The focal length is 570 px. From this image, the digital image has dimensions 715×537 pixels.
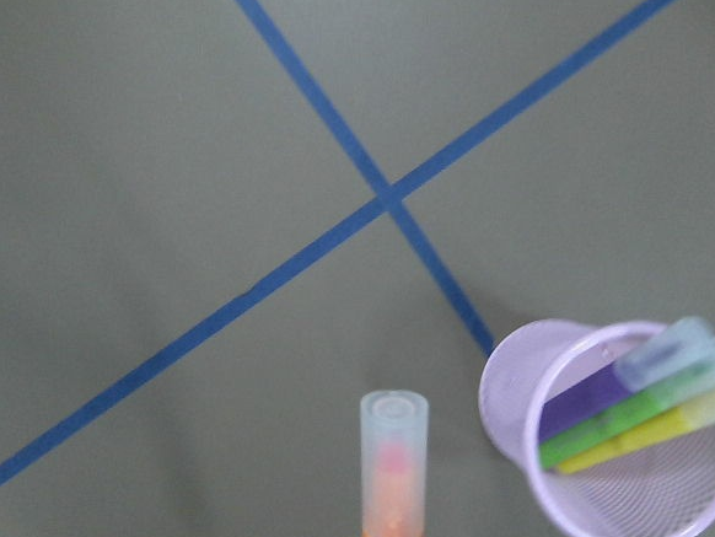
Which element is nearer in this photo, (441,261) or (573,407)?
(573,407)

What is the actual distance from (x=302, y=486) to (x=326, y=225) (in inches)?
5.78

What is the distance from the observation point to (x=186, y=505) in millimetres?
317

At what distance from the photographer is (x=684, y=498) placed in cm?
23.1

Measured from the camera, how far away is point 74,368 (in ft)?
1.04

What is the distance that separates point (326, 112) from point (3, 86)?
18.2 centimetres

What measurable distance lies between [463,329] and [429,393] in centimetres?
4.1

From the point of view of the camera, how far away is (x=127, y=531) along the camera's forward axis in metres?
0.32

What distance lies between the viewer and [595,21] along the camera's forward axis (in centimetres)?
32.5

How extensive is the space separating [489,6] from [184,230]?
0.699 ft

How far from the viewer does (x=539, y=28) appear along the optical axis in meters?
0.32

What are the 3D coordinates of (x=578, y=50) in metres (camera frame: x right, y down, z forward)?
(0.125, -0.123, 0.324)

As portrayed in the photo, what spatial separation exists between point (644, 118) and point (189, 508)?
33.8cm

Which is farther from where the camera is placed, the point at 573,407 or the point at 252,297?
the point at 252,297

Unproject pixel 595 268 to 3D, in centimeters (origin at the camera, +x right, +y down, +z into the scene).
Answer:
(13.4, 0.0, 32.3)

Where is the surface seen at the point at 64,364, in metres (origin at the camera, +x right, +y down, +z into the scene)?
(-0.164, 0.054, 0.317)

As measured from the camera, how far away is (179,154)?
32.0cm

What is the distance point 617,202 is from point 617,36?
0.09m

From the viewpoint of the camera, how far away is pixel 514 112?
32.3 centimetres

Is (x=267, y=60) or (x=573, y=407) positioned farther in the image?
(x=267, y=60)

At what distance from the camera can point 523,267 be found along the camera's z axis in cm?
32.3
